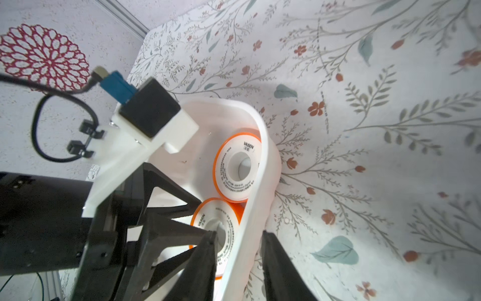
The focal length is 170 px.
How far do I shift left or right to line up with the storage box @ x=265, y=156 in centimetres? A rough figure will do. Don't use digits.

Two centimetres to the right

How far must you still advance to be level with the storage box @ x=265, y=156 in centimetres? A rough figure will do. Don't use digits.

Five centimetres

